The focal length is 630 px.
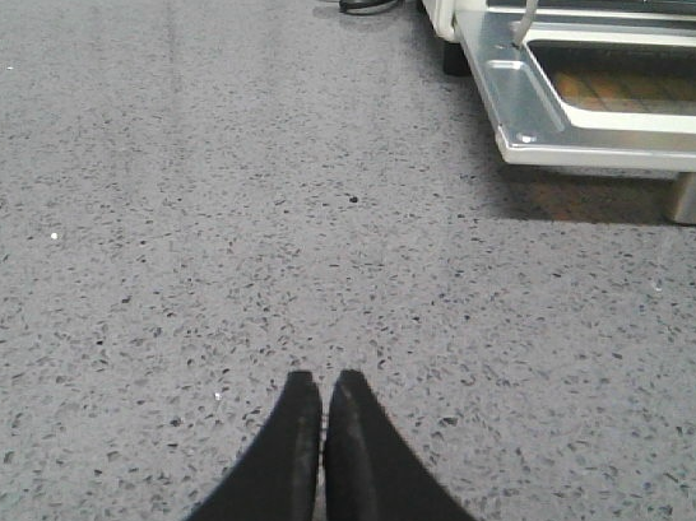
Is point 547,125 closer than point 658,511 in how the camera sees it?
No

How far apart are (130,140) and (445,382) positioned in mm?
199

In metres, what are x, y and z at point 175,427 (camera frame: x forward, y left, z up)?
(0.167, 0.046, -0.044)

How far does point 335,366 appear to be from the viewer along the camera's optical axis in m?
0.188

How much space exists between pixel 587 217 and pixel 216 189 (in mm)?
155

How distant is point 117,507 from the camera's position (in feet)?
0.487

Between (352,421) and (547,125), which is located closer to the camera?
(352,421)

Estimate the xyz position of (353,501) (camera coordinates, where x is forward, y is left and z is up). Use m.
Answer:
(0.075, -0.001, -0.028)

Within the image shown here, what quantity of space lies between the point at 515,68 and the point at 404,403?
0.187 metres

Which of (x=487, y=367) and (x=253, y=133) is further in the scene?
(x=253, y=133)

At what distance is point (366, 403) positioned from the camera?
99mm

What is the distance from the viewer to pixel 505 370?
0.623ft

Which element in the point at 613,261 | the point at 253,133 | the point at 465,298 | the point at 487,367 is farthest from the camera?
the point at 253,133

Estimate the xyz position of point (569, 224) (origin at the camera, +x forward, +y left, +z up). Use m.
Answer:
(0.257, -0.089, 0.015)

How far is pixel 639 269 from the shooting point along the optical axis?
234 millimetres

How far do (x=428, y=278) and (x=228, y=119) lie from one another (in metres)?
0.158

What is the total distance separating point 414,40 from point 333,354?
0.318m

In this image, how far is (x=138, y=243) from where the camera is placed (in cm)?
23.2

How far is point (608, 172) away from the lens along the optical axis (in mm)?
294

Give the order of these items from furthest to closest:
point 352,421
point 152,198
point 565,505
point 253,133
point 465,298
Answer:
1. point 253,133
2. point 152,198
3. point 465,298
4. point 565,505
5. point 352,421

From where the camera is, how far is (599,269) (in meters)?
0.233

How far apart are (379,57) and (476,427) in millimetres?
299

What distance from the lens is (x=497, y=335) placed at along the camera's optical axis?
0.663 feet
